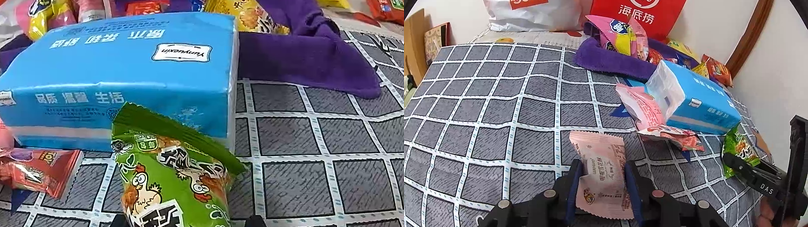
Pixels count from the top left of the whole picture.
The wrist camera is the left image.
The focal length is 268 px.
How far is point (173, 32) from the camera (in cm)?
13.5
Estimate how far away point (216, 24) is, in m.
0.142
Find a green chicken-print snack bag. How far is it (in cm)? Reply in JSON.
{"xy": [179, 206], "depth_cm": 9.3}
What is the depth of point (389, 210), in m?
0.114
